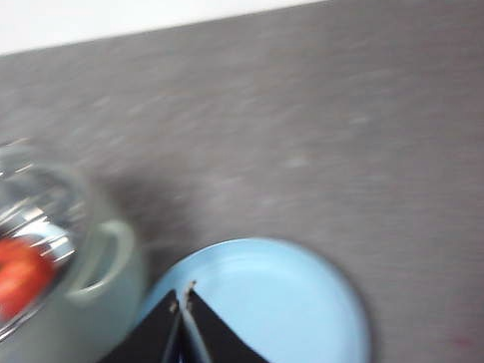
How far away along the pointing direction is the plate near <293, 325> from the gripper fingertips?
About 0.218 m along the axis.

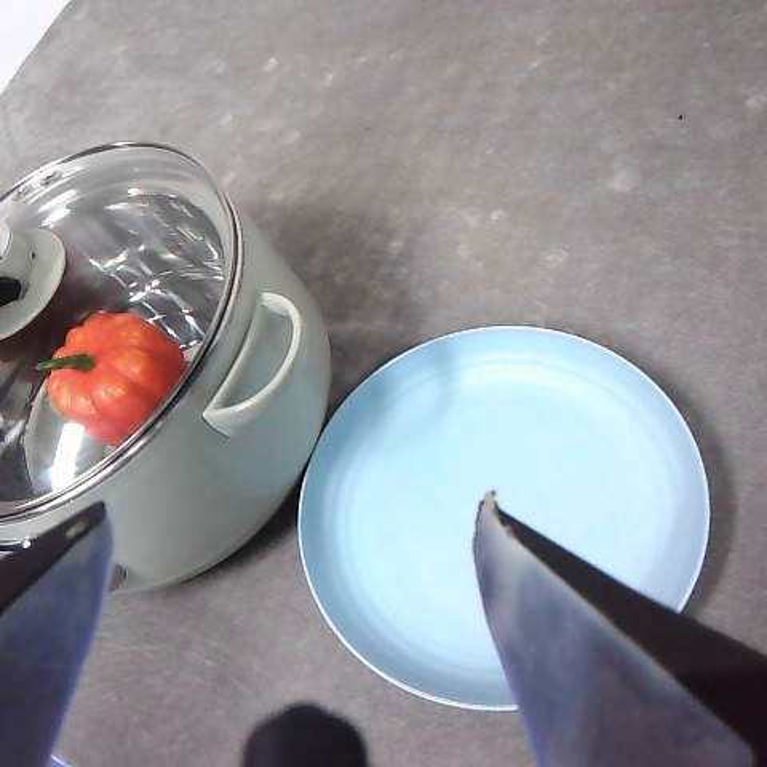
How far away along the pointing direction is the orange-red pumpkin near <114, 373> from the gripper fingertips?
About 0.268 m along the axis.

